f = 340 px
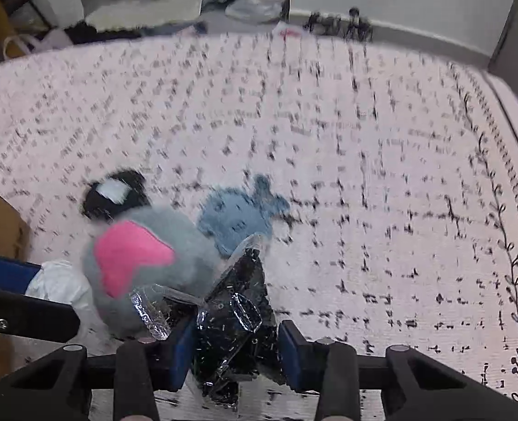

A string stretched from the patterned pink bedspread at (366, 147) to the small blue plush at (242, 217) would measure 14.9 cm.
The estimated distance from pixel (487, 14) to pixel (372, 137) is 129.2 cm.
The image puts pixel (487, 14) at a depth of 99.3 cm.
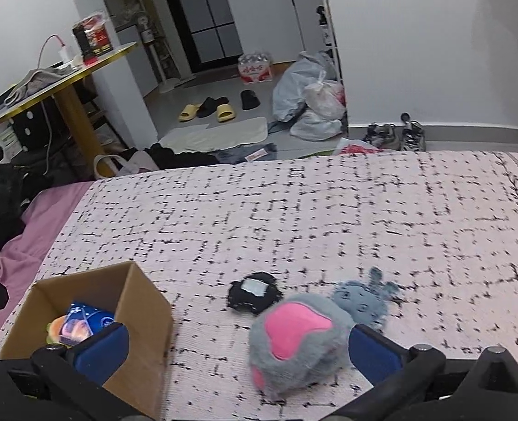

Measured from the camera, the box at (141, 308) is 29.6 cm away.
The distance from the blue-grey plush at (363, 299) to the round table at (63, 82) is 82.0 cm.
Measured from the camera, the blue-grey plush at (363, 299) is 32.1 cm away.
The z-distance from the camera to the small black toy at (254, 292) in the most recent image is 35.4 cm.
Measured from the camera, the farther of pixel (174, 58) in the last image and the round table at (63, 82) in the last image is pixel (174, 58) in the last image.
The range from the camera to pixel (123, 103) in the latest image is 170.6 cm.
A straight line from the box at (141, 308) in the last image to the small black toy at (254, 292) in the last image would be 12.0 cm long.
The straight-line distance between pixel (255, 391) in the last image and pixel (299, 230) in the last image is 22.8 cm.
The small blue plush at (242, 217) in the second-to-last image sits 26.8 cm from the camera.
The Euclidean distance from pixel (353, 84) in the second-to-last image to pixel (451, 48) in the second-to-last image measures 119.6 cm.
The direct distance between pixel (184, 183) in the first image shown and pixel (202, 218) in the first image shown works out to 4.7 cm.
